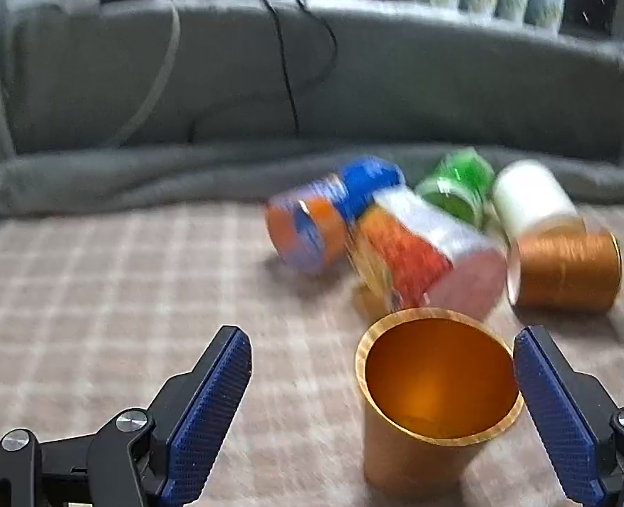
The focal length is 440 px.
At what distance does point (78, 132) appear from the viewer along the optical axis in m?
0.419

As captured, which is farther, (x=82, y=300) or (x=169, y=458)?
(x=82, y=300)

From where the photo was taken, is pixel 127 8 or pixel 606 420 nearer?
pixel 606 420

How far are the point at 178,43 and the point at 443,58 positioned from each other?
0.280 meters

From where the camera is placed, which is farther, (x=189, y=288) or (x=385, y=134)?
(x=385, y=134)

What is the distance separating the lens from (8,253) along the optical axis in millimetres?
348

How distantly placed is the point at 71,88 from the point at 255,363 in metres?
0.341

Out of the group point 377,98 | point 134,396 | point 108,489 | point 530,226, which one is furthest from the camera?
point 377,98

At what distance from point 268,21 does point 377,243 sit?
0.252 metres

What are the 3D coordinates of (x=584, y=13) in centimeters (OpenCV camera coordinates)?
(90.5, -81.6, 111.5)

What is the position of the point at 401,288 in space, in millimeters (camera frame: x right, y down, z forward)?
(54, 22, 265)

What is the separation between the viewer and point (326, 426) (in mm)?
243

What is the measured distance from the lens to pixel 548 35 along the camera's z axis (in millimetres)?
431

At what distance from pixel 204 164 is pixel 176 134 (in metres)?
0.053

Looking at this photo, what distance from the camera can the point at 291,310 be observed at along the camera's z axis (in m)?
0.324

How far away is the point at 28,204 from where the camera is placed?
386 mm

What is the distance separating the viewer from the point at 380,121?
460 millimetres

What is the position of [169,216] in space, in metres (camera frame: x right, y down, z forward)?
(-0.140, -0.033, 0.412)

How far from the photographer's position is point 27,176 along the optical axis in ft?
1.239

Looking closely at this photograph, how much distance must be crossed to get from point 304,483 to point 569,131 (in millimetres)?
531

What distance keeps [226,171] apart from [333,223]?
0.154m

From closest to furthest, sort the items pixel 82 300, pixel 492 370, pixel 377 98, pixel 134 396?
pixel 492 370 → pixel 134 396 → pixel 82 300 → pixel 377 98

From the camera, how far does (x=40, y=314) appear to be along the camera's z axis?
294 millimetres
